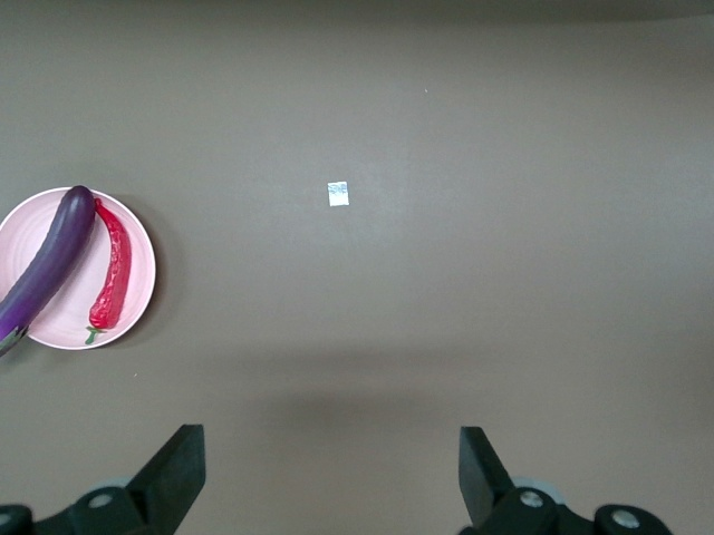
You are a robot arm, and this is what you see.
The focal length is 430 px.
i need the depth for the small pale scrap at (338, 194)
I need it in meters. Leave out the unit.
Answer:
0.549
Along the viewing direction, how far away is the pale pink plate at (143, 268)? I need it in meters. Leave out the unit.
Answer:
0.537
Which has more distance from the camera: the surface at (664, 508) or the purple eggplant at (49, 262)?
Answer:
surface at (664, 508)
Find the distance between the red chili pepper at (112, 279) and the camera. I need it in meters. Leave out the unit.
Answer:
0.519
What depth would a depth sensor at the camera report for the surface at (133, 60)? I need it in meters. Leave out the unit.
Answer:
0.539
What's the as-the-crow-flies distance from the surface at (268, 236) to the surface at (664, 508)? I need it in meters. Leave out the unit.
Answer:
0.633
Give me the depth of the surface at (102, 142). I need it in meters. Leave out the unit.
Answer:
0.542
